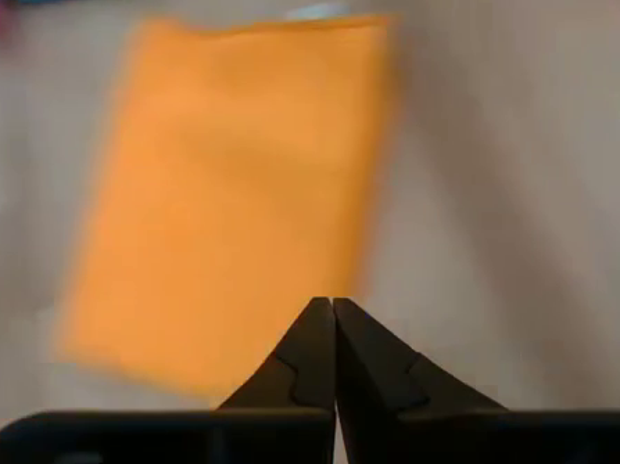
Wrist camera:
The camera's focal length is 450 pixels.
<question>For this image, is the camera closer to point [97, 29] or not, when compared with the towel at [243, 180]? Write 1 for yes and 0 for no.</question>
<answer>0</answer>
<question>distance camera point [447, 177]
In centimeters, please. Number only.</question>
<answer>20.9</answer>
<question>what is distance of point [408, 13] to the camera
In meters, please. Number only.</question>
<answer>0.234</answer>
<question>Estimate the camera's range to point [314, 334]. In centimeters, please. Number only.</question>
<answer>8.3</answer>
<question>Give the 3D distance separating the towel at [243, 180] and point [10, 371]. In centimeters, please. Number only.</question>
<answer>18.1</answer>
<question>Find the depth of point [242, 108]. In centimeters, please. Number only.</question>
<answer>23.7</answer>
